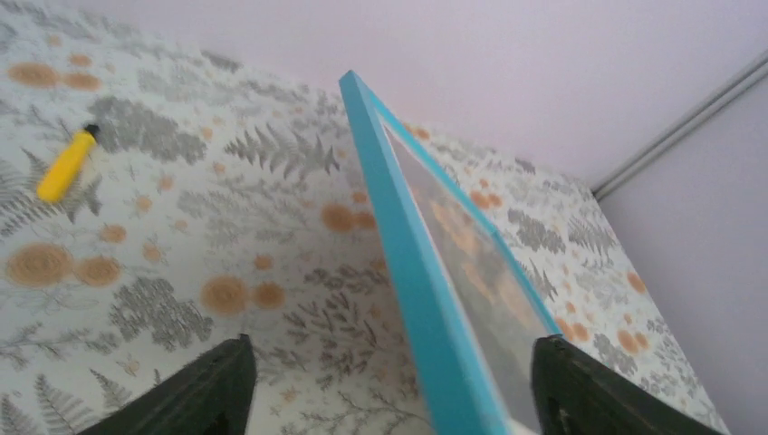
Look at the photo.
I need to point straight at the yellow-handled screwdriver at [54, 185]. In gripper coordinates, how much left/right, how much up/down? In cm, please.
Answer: Left by 30.3 cm, down by 5.0 cm.
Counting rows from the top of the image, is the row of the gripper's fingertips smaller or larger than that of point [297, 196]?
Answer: Larger.
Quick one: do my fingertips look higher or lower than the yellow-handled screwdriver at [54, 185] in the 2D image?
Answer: Lower.
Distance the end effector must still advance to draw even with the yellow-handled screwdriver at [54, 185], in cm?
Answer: 25.2 cm.
